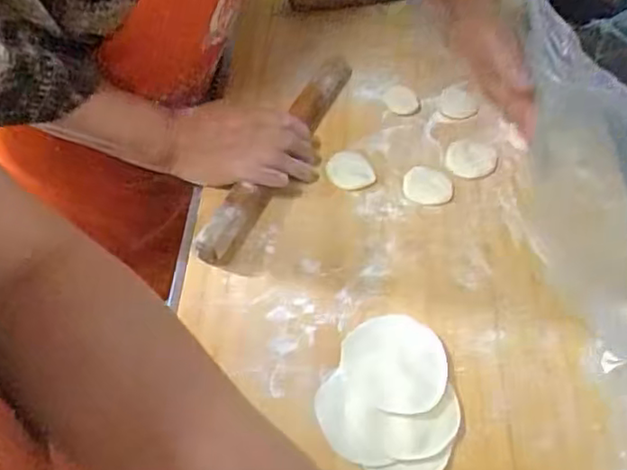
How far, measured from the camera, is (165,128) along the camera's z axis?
22.46 inches

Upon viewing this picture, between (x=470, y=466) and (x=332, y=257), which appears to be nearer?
(x=470, y=466)

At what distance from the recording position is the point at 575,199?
0.601 metres

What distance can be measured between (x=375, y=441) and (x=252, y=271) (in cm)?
17.2

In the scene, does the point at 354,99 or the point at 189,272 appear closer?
the point at 189,272

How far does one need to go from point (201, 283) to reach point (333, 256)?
0.118m

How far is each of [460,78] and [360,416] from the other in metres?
0.417

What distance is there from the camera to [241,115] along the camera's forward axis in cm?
58.8

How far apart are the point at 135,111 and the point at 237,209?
0.126 metres

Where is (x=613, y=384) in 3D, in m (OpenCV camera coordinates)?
(0.233, 0.116, 0.493)

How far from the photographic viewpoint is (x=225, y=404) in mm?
277

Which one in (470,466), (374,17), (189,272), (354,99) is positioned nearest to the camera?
(470,466)

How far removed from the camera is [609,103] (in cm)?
58.0

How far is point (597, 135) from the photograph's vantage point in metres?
0.600

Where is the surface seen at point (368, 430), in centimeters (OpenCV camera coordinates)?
(3.9, 14.0, 45.0)

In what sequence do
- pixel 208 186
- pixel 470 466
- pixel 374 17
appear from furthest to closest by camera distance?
pixel 374 17 > pixel 208 186 > pixel 470 466

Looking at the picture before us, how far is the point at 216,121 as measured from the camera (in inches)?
22.98

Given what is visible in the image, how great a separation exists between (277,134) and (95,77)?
0.527 ft

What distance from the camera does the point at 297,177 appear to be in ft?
1.917

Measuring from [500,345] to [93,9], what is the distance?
1.345 ft

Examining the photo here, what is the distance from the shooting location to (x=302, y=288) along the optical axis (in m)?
0.532

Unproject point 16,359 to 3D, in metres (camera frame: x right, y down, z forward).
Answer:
(-0.118, 0.049, 0.249)

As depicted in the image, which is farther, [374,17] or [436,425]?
[374,17]
